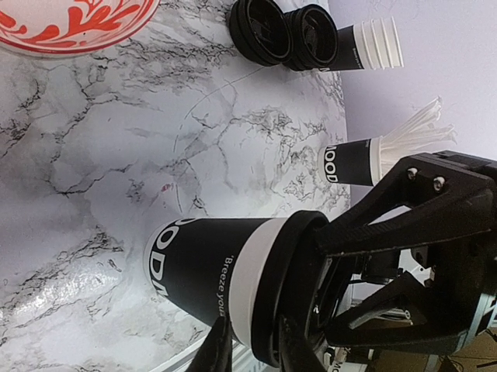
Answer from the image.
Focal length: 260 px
> Estimate how far the red patterned bowl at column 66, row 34 sits to the left or right of the gripper tips.
It comes to 10.7 centimetres left.
> In the image from the wrist camera, what shift lines the gripper up on the cup at column 368, row 44?
Approximately 17.6 centimetres right and 15.4 centimetres up.
> If the gripper moves 70 centimetres in the direction it points, is it still short of the cup at column 368, row 44, or not? True or false?
False
> How much farther forward along the approach axis is the red patterned bowl than the fingertips?
About 6.9 centimetres, forward only.
> Along the gripper frame's vertical axis, how far is the red patterned bowl from where the gripper points?
I'd say 12.5 centimetres up.
